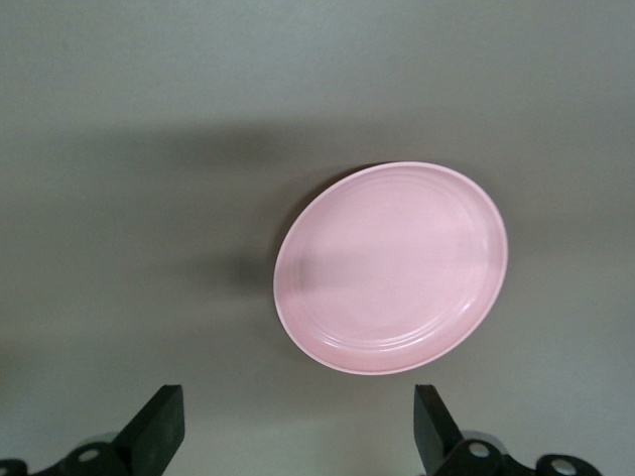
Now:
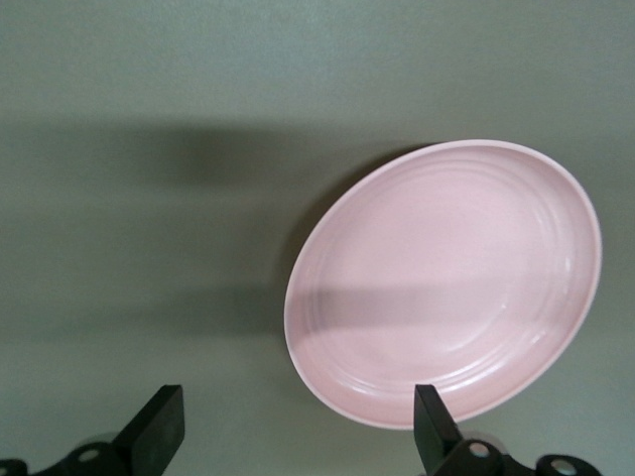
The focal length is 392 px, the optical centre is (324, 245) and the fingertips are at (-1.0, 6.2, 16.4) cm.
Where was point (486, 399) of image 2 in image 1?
[432, 352]
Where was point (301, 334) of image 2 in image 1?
[287, 299]
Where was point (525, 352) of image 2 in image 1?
[460, 316]
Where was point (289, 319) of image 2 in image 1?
[277, 287]
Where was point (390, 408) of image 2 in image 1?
[361, 360]
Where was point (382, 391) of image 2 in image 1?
[355, 348]
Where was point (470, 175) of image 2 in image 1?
[407, 186]
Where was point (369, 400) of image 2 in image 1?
[345, 354]
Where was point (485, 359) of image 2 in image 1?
[431, 322]
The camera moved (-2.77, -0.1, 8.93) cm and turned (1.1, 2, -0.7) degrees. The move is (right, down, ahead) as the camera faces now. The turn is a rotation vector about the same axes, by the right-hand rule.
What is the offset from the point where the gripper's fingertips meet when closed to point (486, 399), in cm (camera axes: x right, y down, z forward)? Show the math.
In image 1: (432, 352)
Lens distortion: small
Corrected for the turn = (432, 352) rotated by (-1.1, -2, 0.7) degrees = (417, 360)
Parallax in x = 417 − 486 = -69 px
Pixels from centre = 417 − 324 = 93 px
Depth = (focal length × move right − pixels from centre × move ahead) / parallax = (392 × (-2.77) − 93 × 8.93) / (-69) = (-1085.84 − 830.49) / (-69) = -1916.33 / (-69) = 27.8 cm
Right of the camera ≈ 11.6 cm
Down from the camera ≈ 11.1 cm
From the fingertips = (right, down, depth) − fingertips = (11.6, 11.1, 27.8) − (-1.0, 6.2, 16.4) = (12.6, 4.9, 11.4) cm
Between the fingers? no
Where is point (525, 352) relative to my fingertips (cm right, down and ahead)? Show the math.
In image 1: (460, 316)
Lens distortion: small
Corrected for the turn = (460, 316) rotated by (-1.1, -2, 0.7) degrees = (444, 325)
Parallax in x = 444 − 525 = -81 px
Pixels from centre = 444 − 324 = 120 px
Depth = (focal length × move right − pixels from centre × move ahead) / parallax = (392 × (-2.77) − 120 × 8.93) / (-81) = (-1085.84 − 1071.6) / (-81) = -2157.44 / (-81) = 26.6 cm
Right of the camera ≈ 13.7 cm
Down from the camera ≈ 7.4 cm
From the fingertips = (right, down, depth) − fingertips = (13.7, 7.4, 26.6) − (-1.0, 6.2, 16.4) = (14.7, 1.2, 10.2) cm
Between the fingers? no
